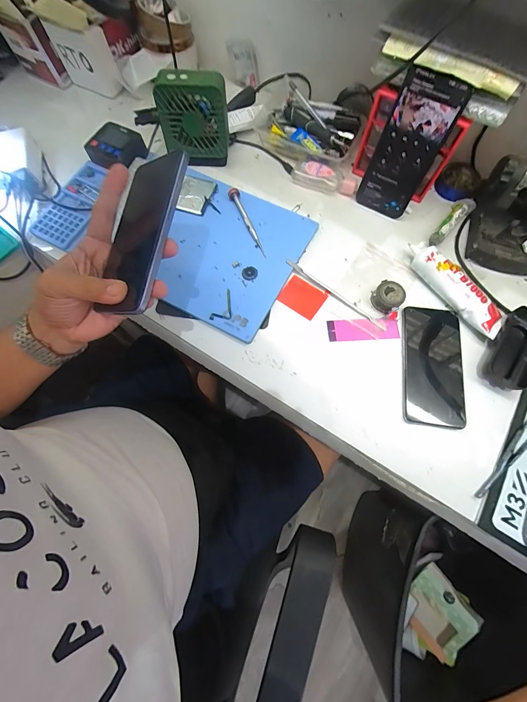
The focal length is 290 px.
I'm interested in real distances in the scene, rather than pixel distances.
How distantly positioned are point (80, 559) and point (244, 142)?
597 mm

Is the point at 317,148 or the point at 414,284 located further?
the point at 317,148

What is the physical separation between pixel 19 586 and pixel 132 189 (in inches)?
13.67

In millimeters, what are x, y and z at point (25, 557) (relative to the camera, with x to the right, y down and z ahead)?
(-156, 136, 192)

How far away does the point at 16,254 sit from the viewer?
448 millimetres

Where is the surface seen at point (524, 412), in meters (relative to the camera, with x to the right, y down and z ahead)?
(0.316, 0.075, 0.355)

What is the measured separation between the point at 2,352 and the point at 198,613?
46.0 centimetres

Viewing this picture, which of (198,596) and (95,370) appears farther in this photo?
(95,370)

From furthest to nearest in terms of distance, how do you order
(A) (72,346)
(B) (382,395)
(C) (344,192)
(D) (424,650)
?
(D) (424,650), (C) (344,192), (B) (382,395), (A) (72,346)

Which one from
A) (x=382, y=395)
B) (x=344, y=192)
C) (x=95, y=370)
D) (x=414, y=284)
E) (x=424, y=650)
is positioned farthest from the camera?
(x=424, y=650)

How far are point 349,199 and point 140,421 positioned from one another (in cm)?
46.7

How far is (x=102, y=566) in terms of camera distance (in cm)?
23.7

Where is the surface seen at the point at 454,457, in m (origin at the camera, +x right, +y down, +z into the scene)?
(0.225, 0.125, 0.345)

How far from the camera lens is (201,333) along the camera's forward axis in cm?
39.4

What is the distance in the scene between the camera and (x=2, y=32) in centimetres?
52.2

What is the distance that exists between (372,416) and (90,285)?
337 mm

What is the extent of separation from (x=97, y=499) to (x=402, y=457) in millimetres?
332

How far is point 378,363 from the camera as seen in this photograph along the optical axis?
385 mm

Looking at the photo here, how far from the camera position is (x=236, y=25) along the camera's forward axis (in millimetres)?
495

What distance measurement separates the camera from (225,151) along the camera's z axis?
46.6 cm

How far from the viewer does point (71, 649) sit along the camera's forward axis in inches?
6.90

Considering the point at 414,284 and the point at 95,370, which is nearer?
the point at 414,284

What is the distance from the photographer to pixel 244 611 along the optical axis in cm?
53.3
